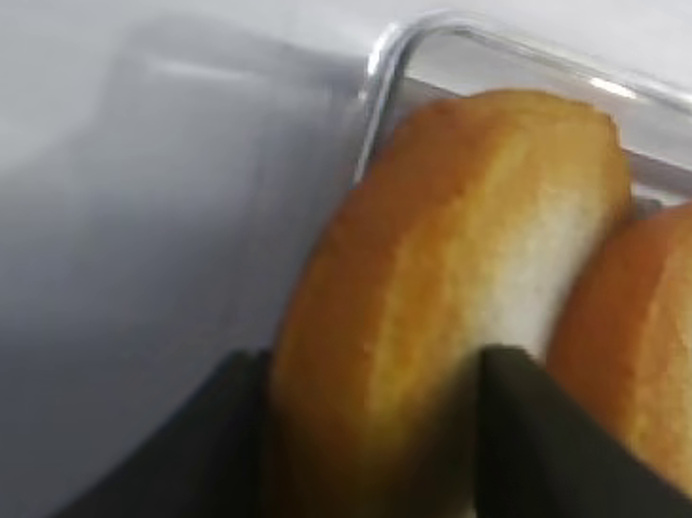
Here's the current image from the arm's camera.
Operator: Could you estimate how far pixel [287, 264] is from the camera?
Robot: 17 cm
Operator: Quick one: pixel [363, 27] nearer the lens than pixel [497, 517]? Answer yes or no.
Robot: No
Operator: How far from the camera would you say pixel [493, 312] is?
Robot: 11 cm
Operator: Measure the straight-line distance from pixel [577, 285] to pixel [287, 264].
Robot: 6 cm
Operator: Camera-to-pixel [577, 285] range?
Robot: 13 cm
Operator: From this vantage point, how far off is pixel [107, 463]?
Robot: 17 cm
